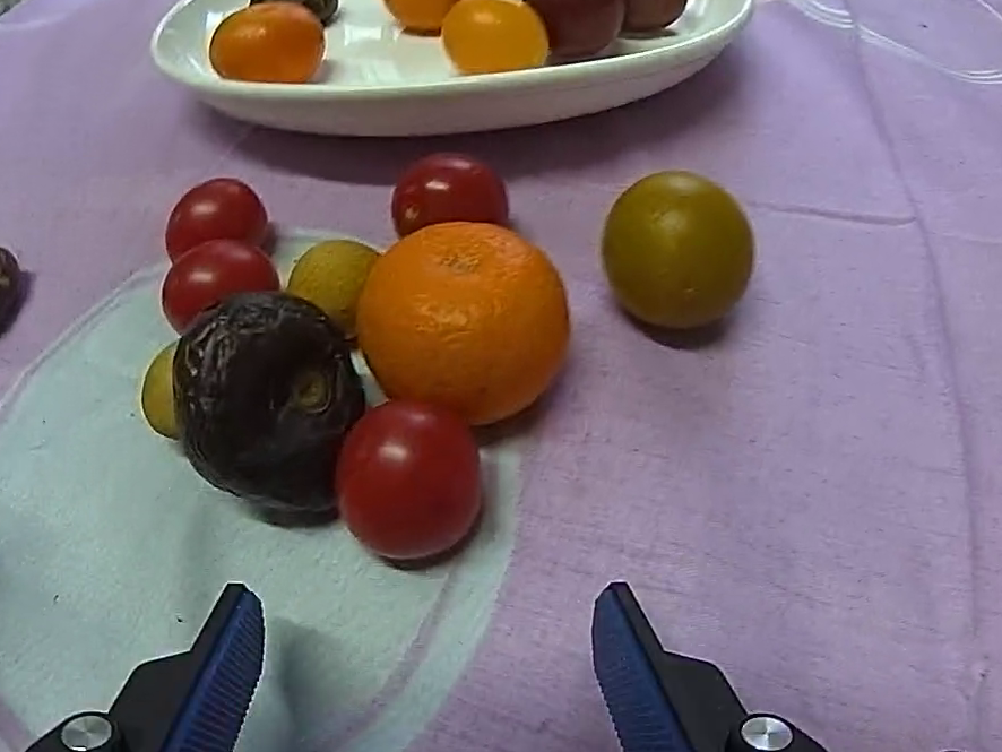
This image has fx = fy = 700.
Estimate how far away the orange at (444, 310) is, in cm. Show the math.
Physical span ≈ 4.4 cm
Edge pixels: (365, 281), (565, 355)
Span in the image = √((565 - 365)² + (355 - 281)²) = 213 px
Distance from the camera = focal length · physical span / span in the image = 700 · 4.4 / 213 = 14.5 cm
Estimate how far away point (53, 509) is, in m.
0.159
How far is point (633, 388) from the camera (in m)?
0.157
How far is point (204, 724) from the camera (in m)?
0.085
